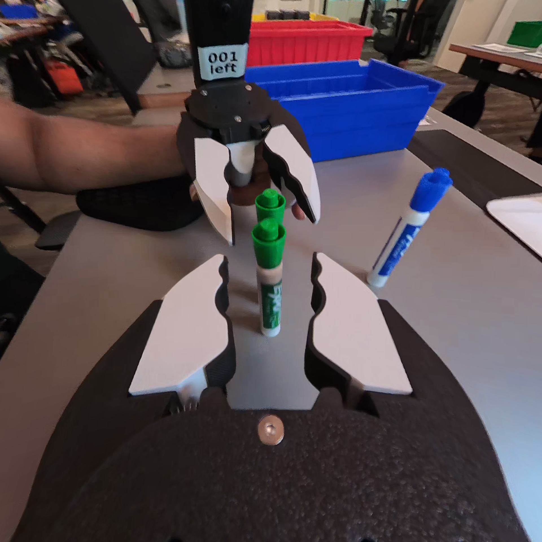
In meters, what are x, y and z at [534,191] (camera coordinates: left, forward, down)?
(-0.408, 0.352, -0.123)

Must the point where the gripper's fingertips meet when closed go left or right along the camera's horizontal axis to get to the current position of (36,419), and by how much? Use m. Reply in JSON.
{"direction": "left", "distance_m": 0.171}

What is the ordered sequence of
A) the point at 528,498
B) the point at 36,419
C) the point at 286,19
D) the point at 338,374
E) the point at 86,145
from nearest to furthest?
1. the point at 338,374
2. the point at 528,498
3. the point at 36,419
4. the point at 86,145
5. the point at 286,19

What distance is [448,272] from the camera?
25.1 centimetres

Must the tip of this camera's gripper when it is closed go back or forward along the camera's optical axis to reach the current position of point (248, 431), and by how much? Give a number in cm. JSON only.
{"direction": "back", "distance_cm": 9.5}

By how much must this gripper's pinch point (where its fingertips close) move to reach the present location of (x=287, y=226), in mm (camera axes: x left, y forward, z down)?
(-22, 156, -50)

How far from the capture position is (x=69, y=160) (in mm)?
294

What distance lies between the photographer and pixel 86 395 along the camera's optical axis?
6.0 cm

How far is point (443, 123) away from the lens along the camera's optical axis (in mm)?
530

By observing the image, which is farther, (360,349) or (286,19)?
(286,19)

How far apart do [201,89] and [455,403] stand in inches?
10.28

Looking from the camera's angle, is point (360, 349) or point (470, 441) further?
point (360, 349)

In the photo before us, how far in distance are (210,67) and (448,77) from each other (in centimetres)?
562.0

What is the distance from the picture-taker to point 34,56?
279.3 centimetres

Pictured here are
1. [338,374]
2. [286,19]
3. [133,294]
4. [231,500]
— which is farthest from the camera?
[286,19]

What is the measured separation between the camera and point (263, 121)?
20.2 cm

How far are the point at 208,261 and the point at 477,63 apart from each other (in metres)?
2.395

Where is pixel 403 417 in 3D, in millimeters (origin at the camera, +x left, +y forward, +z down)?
(-32, 55, 36)

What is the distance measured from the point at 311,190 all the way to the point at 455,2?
6.665 m

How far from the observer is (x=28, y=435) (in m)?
0.160

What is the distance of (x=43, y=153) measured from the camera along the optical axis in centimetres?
29.1

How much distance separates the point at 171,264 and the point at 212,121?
151 mm

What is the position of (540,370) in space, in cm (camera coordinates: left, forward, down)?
(-22.1, 18.7, 8.2)

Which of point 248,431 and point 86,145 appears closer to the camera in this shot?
point 248,431

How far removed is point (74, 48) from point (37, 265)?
3.864 meters

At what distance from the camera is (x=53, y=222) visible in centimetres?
43.3

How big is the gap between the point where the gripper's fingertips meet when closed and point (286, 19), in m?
1.069
